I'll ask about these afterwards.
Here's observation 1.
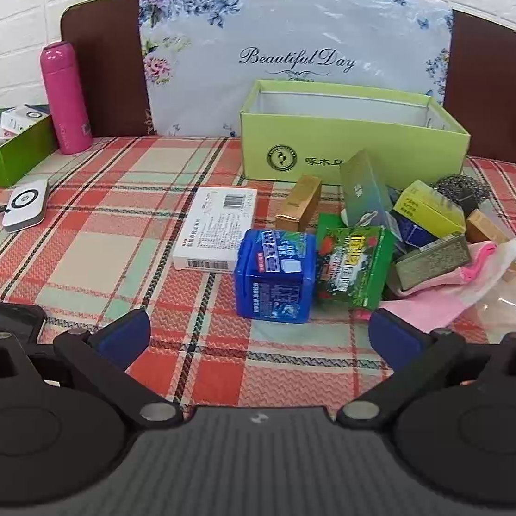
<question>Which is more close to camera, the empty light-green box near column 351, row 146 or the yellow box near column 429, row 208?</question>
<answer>The yellow box</answer>
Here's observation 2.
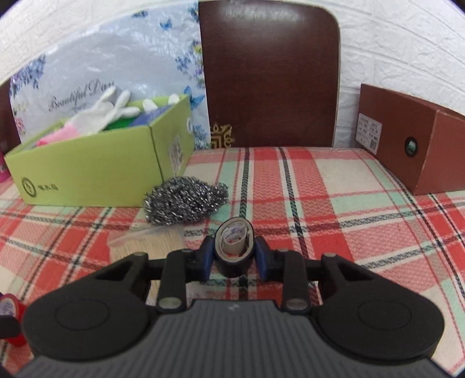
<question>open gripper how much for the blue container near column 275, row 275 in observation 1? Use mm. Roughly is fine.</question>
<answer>58 mm</answer>
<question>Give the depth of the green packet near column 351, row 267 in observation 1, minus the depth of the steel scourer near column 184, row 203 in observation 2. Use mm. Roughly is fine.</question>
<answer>66 mm</answer>
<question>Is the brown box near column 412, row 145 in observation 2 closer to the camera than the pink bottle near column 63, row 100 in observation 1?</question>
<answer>Yes</answer>
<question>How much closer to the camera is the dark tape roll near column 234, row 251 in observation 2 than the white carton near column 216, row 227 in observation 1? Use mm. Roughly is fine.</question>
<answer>201 mm</answer>
